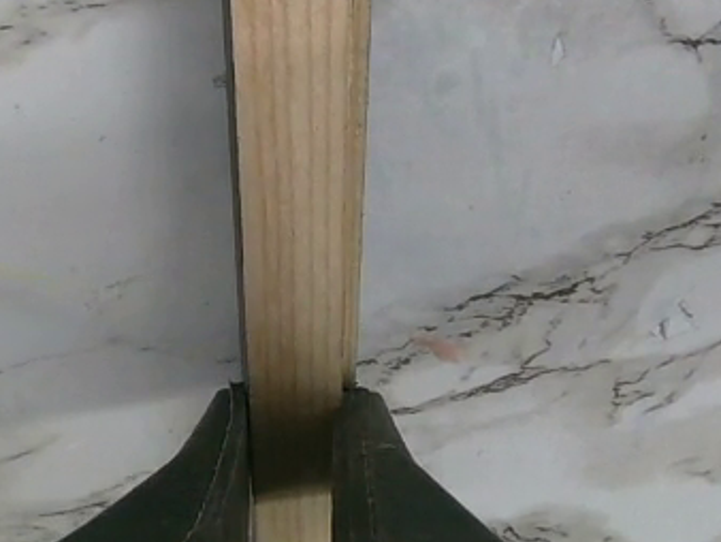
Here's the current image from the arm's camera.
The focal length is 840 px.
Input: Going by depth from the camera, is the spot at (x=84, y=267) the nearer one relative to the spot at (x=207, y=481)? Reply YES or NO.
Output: NO.
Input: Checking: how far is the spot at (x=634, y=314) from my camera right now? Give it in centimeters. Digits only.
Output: 17.1
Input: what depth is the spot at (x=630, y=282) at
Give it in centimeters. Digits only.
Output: 16.5
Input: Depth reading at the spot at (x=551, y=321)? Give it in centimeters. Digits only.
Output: 16.6
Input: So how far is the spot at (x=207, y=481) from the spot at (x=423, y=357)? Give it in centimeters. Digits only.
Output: 7.4
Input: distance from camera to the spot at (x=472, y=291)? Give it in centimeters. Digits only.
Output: 15.8
